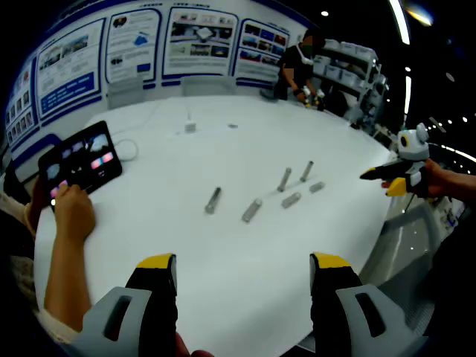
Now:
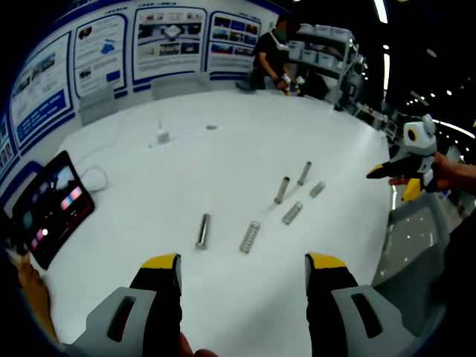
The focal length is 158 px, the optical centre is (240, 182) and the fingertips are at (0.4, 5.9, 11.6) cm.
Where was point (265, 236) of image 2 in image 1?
[266, 214]
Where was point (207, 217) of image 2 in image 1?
[219, 190]
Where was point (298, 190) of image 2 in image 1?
[300, 184]
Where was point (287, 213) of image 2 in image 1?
[286, 199]
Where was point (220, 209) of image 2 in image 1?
[230, 186]
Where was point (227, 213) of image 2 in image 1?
[235, 190]
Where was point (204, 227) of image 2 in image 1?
[216, 198]
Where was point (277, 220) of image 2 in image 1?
[277, 203]
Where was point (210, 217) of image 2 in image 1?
[221, 191]
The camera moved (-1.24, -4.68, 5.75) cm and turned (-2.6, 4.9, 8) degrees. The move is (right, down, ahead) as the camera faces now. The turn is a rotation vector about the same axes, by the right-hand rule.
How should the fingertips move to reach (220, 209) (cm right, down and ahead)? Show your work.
In image 1: (230, 186)
Lens distortion: small
With the camera's turn undone = (230, 186) rotated by (2.6, -4.9, -8) degrees = (217, 181)
Shift in y = 181 - 209 = -28 px
Pixels from centre = 181 - 182 = -1 px
Depth = (focal length * move down - pixels from centre * move ahead) / shift = (158 * (-4.68) - (-1) * 5.75) / (-28) = (-739.44 - (-5.75)) / (-28) = -733.69 / (-28) = 26.2 cm
Right of the camera = (x - centre x) * depth / focal length = (220 - 240) * 26.2 / 158 = -3.3 cm
Down from the camera = (y - centre y) * depth / focal length = (209 - 182) * 26.2 / 158 = 4.5 cm
From the fingertips = (right, down, depth) - fingertips = (-3.3, 4.5, 26.2) - (0.4, 5.9, 11.6) = (-3.7, -1.4, 14.6) cm
Is that point where the fingertips would close? no
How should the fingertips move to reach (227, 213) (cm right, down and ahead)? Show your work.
In image 1: (235, 190)
Lens distortion: small
With the camera's turn undone = (235, 190) rotated by (2.6, -4.9, -8) degrees = (222, 184)
Shift in y = 184 - 213 = -29 px
Pixels from centre = 184 - 182 = 2 px
Depth = (focal length * move down - pixels from centre * move ahead) / shift = (158 * (-4.68) - 2 * 5.75) / (-29) = (-739.44 - 11.5) / (-29) = -750.94 / (-29) = 25.9 cm
Right of the camera = (x - centre x) * depth / focal length = (227 - 240) * 25.9 / 158 = -2.1 cm
Down from the camera = (y - centre y) * depth / focal length = (213 - 182) * 25.9 / 158 = 5.1 cm
From the fingertips = (right, down, depth) - fingertips = (-2.1, 5.1, 25.9) - (0.4, 5.9, 11.6) = (-2.5, -0.8, 14.3) cm
Is that point where the fingertips would close? no
